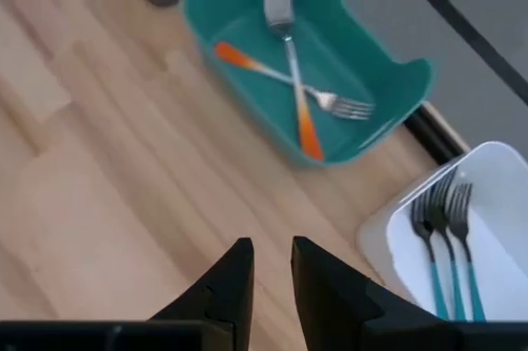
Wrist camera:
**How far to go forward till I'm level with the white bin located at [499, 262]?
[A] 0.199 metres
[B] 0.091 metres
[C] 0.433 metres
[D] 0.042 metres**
[A] 0.199 metres

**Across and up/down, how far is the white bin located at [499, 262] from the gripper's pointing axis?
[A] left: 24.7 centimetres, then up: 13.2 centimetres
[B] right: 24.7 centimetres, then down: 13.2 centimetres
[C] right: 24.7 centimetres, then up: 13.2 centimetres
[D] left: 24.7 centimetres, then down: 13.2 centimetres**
[B] right: 24.7 centimetres, then down: 13.2 centimetres

